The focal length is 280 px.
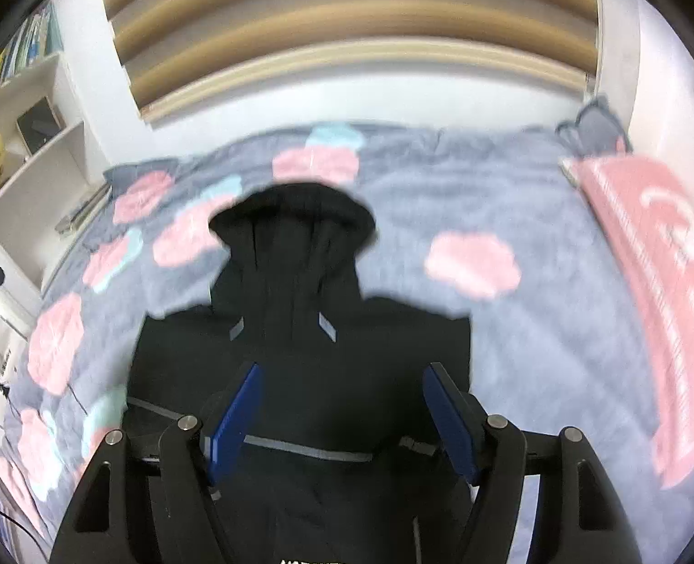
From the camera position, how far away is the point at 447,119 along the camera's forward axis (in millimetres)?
662

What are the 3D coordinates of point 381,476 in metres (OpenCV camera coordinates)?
(0.037, 0.199, 0.236)

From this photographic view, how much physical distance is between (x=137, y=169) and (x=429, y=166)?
101.1 centimetres

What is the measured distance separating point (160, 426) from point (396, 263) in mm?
433

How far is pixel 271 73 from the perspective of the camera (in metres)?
0.560

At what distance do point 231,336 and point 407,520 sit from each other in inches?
13.02

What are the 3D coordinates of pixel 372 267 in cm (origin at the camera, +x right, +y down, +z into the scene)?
(3.9, -2.3, 43.2)

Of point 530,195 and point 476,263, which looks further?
point 530,195

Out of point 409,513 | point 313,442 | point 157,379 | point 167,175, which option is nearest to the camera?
point 409,513

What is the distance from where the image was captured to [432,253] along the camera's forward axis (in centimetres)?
44.0

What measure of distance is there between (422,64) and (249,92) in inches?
18.82

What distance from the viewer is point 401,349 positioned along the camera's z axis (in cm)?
33.3

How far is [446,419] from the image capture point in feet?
0.276

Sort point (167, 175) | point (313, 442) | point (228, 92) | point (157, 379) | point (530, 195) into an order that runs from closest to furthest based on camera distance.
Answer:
point (313, 442)
point (157, 379)
point (530, 195)
point (228, 92)
point (167, 175)

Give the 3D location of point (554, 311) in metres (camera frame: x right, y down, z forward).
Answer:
(0.317, 0.041, 0.338)

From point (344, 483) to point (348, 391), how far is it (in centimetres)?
10.9

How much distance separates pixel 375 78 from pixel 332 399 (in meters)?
0.738

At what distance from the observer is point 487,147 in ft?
1.907

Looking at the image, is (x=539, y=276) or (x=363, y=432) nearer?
(x=363, y=432)

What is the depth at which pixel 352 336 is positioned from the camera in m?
0.353

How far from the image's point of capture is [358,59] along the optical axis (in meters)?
0.526

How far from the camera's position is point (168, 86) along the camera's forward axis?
0.550 metres

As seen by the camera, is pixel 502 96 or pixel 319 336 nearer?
pixel 319 336
